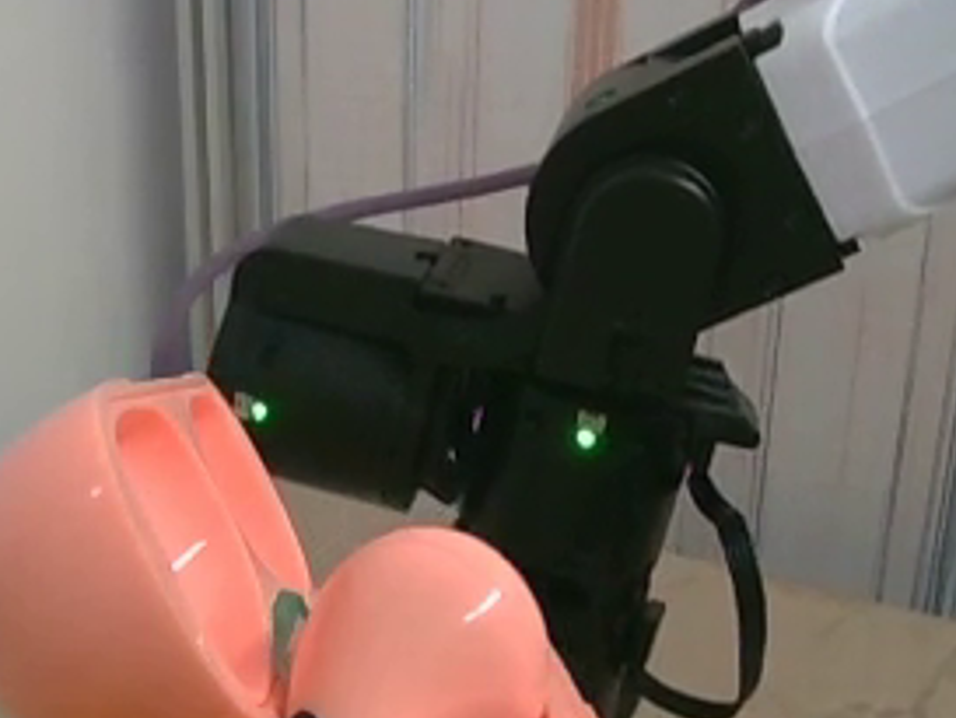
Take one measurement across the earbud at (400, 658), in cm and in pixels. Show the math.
Actual span ≈ 1.5 cm
Opposite edges: (295, 658), (555, 658)
Span in the image = 555 - 295 = 260 px
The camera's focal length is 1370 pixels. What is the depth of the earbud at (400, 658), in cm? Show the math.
Depth = focal length × actual span / span in the image = 1370 × 1.5 / 260 = 7.9 cm
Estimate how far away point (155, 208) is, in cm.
96.2
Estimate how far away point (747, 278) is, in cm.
31.2
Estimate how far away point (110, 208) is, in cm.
91.9
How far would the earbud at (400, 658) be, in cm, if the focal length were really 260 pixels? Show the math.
Depth = focal length × actual span / span in the image = 260 × 1.5 / 260 = 1.5 cm
